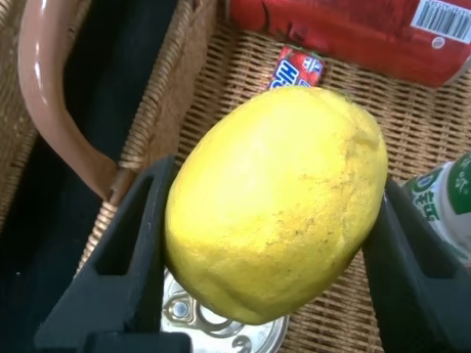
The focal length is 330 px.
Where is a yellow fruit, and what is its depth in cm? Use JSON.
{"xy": [277, 188], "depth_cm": 8.6}
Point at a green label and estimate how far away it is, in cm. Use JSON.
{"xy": [462, 183], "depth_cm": 13.5}
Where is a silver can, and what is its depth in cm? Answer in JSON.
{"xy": [230, 342], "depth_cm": 15.9}
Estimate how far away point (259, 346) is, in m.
0.159
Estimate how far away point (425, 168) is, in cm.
22.9
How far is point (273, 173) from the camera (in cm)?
8.7
